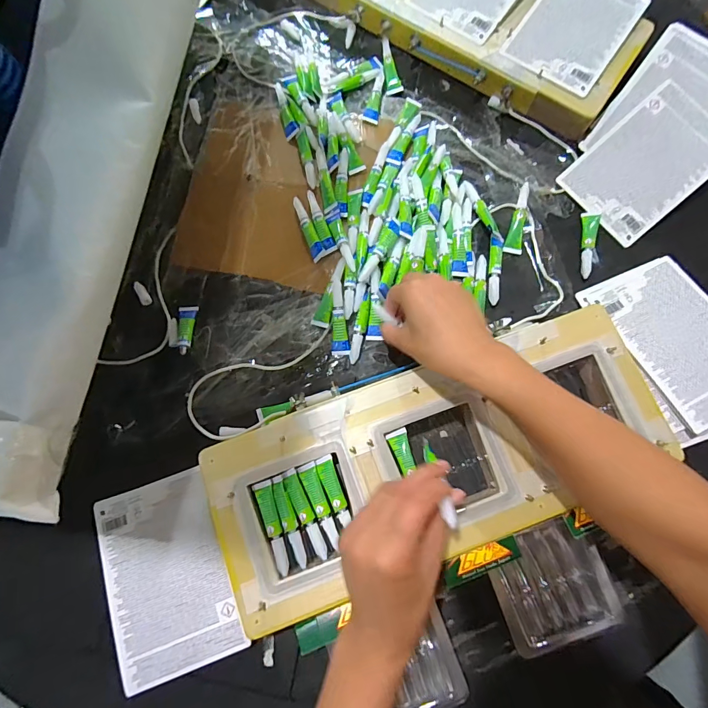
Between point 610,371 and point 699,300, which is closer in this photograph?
point 610,371

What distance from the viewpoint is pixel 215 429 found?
15.78 inches

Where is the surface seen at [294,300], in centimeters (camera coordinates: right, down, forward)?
(-6.6, -6.0, 43.7)

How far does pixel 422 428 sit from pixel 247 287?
9.77 inches

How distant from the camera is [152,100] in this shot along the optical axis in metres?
0.32

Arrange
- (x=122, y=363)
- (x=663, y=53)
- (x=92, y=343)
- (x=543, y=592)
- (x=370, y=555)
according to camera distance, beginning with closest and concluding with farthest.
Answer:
1. (x=370, y=555)
2. (x=92, y=343)
3. (x=543, y=592)
4. (x=122, y=363)
5. (x=663, y=53)

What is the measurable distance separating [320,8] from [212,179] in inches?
11.73

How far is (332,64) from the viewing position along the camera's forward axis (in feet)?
1.64

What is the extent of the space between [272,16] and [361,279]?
16.00 inches

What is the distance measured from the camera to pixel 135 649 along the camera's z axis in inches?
13.86

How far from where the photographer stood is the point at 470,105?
1.631ft

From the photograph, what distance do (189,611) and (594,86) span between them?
704 millimetres

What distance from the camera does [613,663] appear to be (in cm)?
37.2

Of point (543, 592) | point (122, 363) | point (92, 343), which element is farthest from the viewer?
point (122, 363)

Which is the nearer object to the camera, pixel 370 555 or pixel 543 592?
pixel 370 555

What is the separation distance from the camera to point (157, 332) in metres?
0.43

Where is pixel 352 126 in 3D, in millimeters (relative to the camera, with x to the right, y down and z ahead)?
(-2, -272, 467)

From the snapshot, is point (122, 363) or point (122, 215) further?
point (122, 363)

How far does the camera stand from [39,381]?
25.8 cm

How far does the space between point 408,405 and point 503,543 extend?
0.15 metres

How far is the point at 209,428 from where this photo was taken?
1.315 ft

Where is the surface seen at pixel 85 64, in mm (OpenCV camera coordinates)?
(-197, -212, 287)

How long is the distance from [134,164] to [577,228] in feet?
1.50
